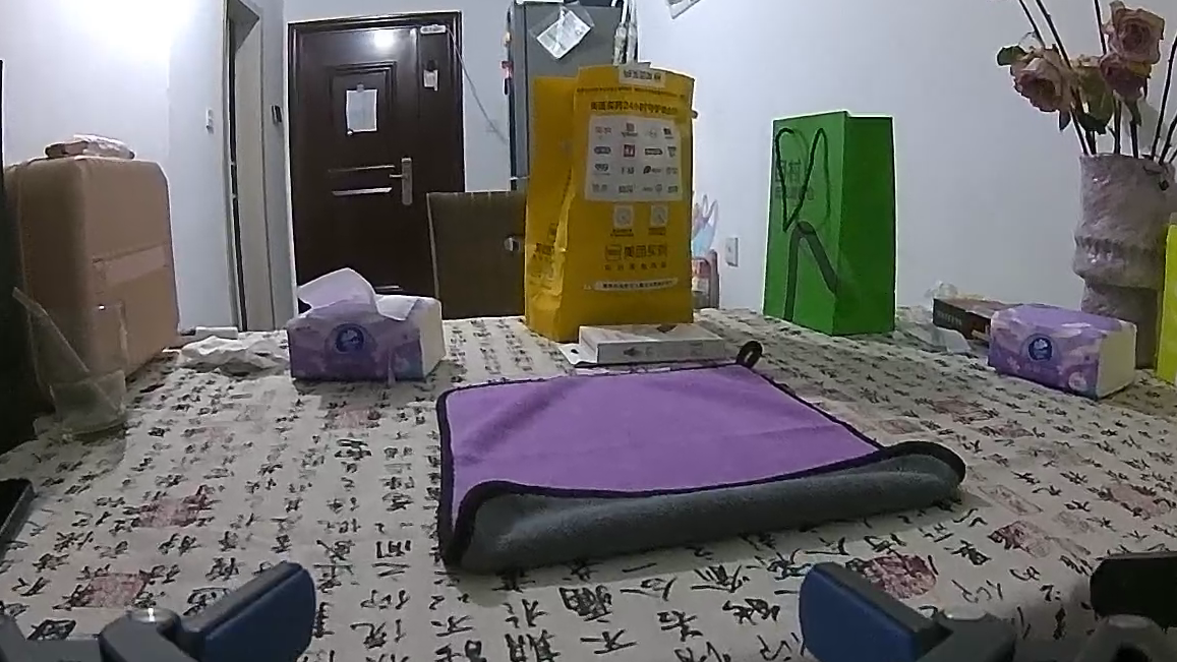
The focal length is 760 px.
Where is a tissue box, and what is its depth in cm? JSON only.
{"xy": [366, 337], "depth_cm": 68.7}
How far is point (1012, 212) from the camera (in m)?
1.04
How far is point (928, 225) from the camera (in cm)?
129.0
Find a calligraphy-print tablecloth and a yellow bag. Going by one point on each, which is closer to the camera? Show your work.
Calligraphy-print tablecloth: pixel (320, 479), depth ≈ 46.2 cm
Yellow bag: pixel (610, 204), depth ≈ 81.2 cm
Comparison: 46.2 < 81.2
Closer to the camera: calligraphy-print tablecloth
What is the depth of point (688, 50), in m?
2.56
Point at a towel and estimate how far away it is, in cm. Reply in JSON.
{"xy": [666, 454], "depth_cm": 49.2}
